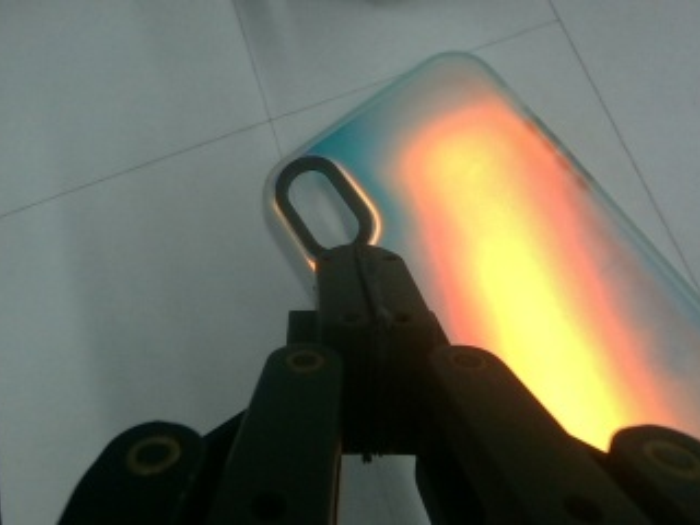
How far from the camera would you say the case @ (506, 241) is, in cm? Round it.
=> Approximately 13cm.
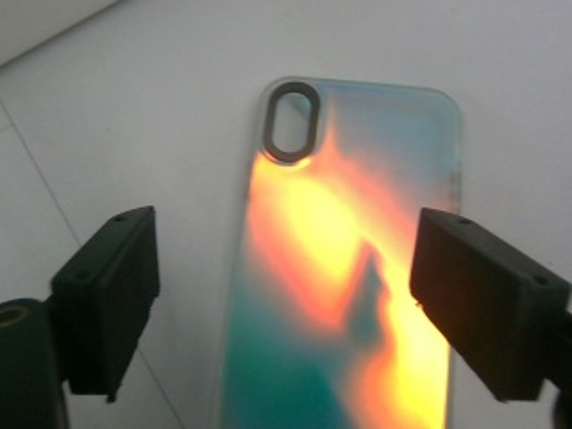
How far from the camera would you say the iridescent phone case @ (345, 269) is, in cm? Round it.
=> Approximately 14cm.
